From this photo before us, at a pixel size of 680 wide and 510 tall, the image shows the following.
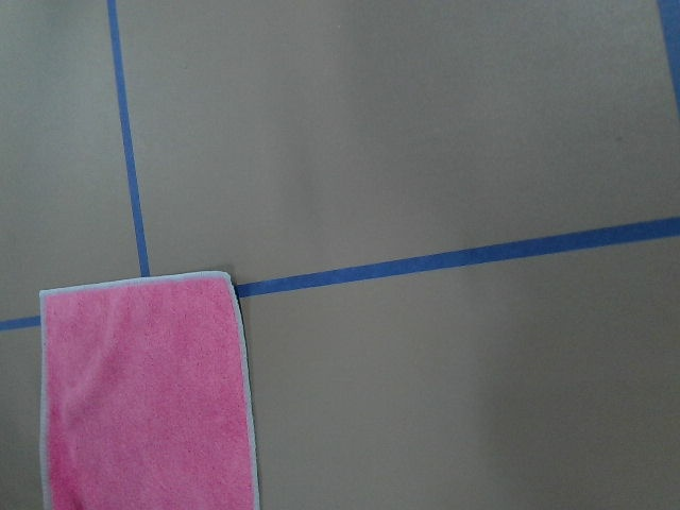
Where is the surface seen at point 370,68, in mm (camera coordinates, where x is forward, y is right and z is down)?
(329, 20, -124)

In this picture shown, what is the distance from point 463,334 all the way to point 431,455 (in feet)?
0.269

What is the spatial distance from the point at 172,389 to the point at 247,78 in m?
0.258

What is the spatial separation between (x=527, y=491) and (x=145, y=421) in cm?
30.7

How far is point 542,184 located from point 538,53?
76 mm

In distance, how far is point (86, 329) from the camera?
0.451m

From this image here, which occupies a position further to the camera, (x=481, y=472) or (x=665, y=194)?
(x=481, y=472)

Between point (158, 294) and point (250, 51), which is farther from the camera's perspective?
point (158, 294)

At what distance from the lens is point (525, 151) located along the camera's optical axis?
28.7 centimetres

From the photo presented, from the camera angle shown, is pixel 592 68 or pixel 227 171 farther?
pixel 227 171

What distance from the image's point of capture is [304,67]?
351 millimetres

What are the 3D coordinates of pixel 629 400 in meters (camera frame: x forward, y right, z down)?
(0.266, 0.157, 0.080)

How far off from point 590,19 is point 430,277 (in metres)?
0.172

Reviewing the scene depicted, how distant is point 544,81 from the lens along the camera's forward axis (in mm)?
282

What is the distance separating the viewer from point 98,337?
44.3 cm

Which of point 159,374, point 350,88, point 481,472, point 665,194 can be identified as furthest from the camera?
point 159,374

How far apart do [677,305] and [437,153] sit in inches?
6.16

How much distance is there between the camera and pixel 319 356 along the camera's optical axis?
0.349m

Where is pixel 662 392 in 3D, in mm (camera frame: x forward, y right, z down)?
(259, 171, 74)

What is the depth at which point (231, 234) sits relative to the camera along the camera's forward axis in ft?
1.252

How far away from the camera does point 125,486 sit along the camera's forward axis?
429 millimetres

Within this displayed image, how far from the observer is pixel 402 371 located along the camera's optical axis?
1.058 ft

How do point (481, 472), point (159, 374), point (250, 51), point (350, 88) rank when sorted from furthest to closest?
point (159, 374), point (250, 51), point (350, 88), point (481, 472)
